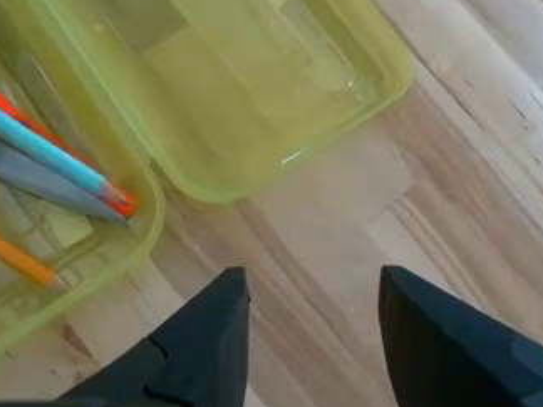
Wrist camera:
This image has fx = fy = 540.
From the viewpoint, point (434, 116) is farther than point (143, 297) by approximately 45 mm.
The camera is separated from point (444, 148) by 282 mm.
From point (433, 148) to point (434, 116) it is 18 mm.
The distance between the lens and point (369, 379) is 247 mm.
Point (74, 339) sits 232 mm from the camera.
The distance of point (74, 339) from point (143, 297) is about 33 mm.
